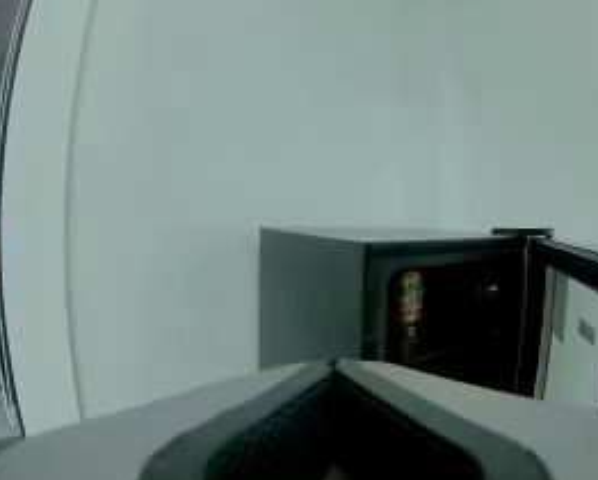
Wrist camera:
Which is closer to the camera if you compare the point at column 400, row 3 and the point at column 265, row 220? point at column 265, row 220
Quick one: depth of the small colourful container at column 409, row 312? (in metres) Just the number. 0.639
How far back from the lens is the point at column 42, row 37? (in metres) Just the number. 0.409
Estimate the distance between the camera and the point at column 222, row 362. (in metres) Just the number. 0.687
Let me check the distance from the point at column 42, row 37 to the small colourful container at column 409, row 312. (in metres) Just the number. 0.786
